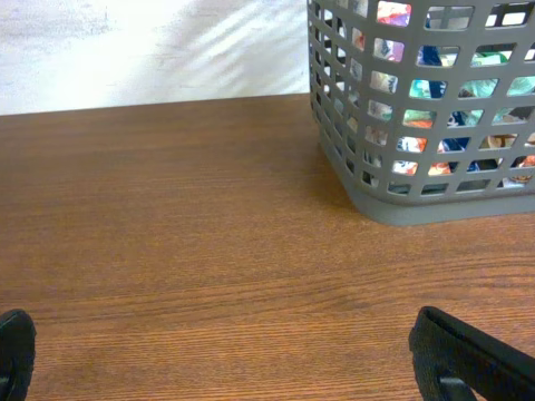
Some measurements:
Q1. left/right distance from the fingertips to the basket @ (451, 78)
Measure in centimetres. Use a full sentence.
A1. The left/right gap between the gripper fingers and the basket @ (451, 78) measures 14.2 cm right.

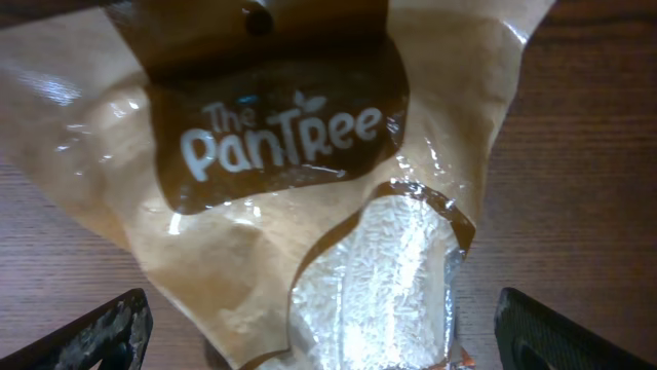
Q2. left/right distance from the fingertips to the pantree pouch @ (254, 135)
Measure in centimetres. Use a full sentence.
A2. The left/right gap between the gripper fingers and the pantree pouch @ (254, 135) measures 1.8 cm left.

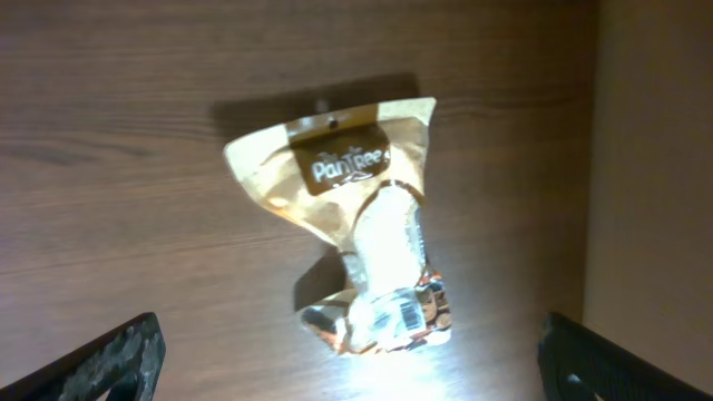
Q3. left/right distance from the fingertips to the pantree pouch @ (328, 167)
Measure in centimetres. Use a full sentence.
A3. The left/right gap between the gripper fingers and the pantree pouch @ (328, 167) measures 1.9 cm left.

